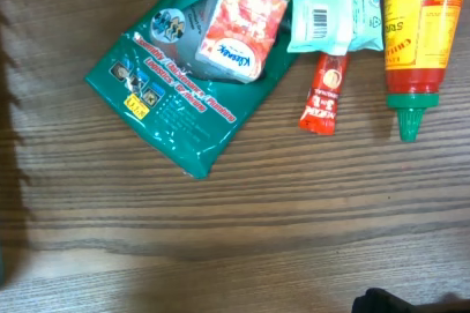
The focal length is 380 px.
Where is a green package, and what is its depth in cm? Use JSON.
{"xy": [184, 92], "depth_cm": 33.0}
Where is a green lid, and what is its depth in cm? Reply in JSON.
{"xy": [409, 104], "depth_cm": 32.3}
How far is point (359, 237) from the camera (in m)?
0.370
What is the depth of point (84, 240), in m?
0.369
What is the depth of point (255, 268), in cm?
37.3
